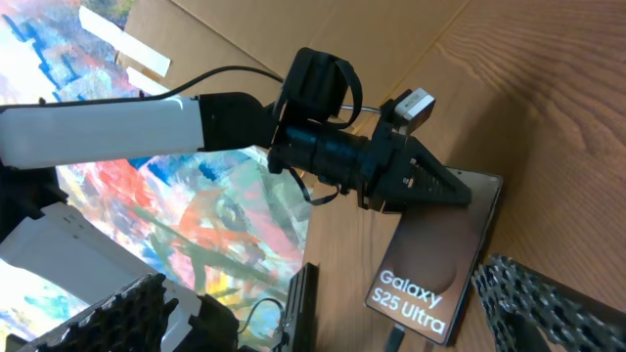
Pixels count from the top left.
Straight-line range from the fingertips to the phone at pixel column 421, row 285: 22.6 centimetres.
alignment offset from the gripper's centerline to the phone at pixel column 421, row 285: Right by 10.0 centimetres / down by 13.9 centimetres.
